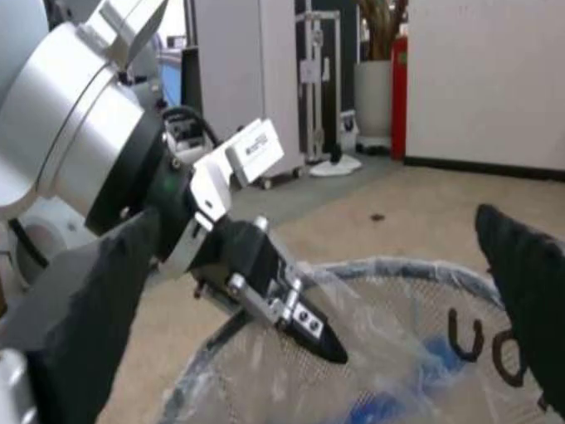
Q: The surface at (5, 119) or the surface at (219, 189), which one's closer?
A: surface at (5, 119)
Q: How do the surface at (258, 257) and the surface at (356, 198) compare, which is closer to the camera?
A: surface at (258, 257)
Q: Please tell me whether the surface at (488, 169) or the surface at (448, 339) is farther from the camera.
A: surface at (488, 169)
